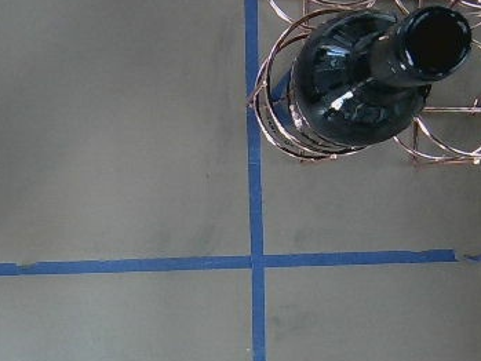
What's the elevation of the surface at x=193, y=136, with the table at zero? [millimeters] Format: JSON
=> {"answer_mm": 0}
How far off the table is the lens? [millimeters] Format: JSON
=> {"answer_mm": 498}
